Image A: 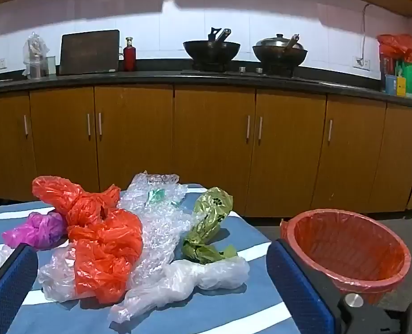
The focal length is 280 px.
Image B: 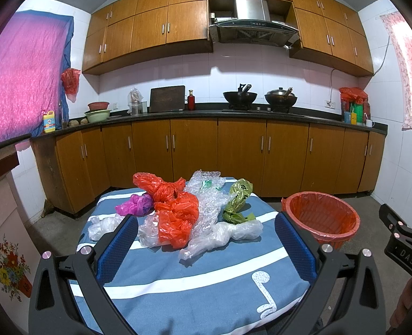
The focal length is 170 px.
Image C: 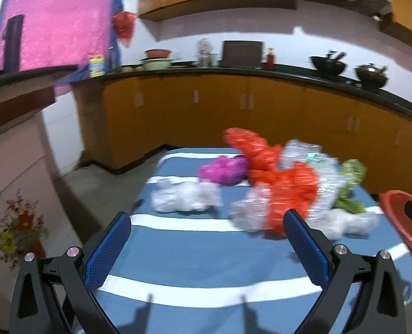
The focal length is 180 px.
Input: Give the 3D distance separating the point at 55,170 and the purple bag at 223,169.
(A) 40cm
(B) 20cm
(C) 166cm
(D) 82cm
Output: C
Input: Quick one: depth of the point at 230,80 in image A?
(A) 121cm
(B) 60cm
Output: A
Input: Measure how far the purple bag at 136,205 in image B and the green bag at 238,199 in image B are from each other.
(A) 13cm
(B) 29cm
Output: B
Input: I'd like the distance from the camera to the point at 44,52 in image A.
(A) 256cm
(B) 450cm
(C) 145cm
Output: C
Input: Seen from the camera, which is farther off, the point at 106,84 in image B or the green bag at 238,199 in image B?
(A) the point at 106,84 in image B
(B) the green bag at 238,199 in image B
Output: A
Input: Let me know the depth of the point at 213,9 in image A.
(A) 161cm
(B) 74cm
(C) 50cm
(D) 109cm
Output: A
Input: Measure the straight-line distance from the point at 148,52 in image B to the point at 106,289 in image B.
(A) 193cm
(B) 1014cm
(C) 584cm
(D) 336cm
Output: A
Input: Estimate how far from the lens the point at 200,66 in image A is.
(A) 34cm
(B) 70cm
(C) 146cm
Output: C
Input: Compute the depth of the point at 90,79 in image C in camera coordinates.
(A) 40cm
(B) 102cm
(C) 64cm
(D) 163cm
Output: B
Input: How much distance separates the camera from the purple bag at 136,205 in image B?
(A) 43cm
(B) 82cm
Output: A
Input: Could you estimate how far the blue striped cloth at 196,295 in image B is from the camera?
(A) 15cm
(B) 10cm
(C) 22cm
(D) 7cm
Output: C
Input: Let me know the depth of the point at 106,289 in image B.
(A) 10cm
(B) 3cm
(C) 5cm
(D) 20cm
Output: D
